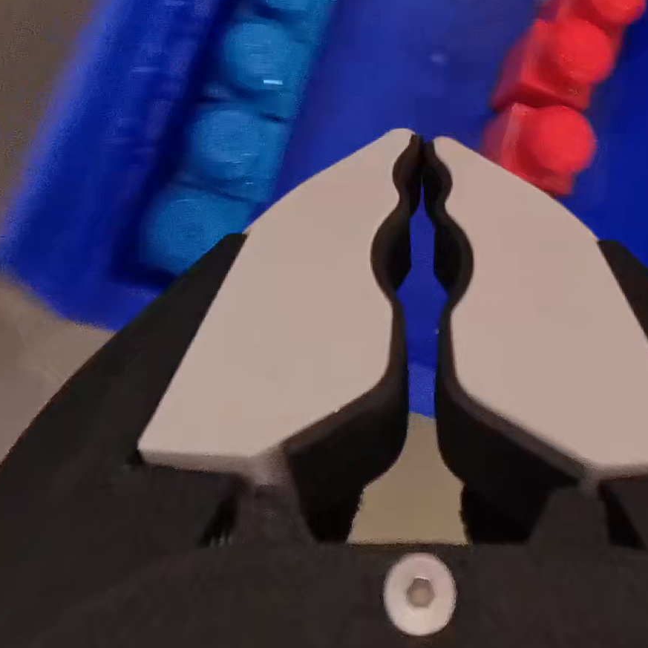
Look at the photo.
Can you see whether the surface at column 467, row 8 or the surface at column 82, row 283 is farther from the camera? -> surface at column 467, row 8
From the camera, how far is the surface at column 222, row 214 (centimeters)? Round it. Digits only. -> 20
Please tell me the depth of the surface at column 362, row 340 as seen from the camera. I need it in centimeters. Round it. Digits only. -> 8
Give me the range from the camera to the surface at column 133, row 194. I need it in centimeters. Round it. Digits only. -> 20
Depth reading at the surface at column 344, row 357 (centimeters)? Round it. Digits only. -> 8
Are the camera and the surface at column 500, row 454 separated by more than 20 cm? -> No
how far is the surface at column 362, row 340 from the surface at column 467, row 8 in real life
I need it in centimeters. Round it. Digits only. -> 24
